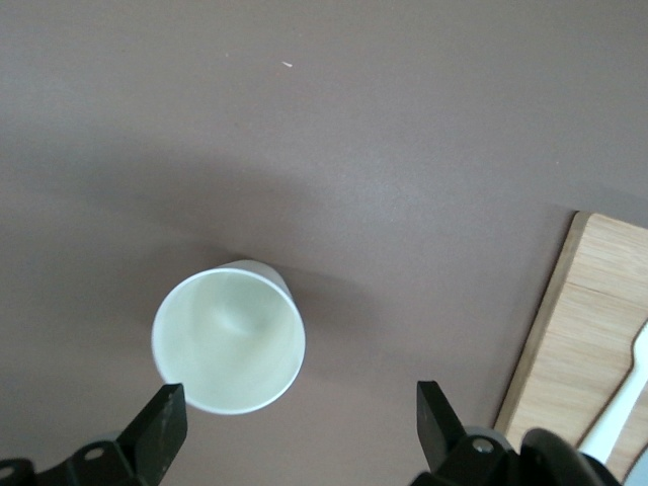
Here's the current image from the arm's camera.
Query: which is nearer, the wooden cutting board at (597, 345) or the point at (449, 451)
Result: The point at (449, 451)
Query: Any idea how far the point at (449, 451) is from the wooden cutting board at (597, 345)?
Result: 23.8 centimeters
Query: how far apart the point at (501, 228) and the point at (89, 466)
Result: 26.8 centimeters
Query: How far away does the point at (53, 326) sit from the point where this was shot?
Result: 26.5 centimeters
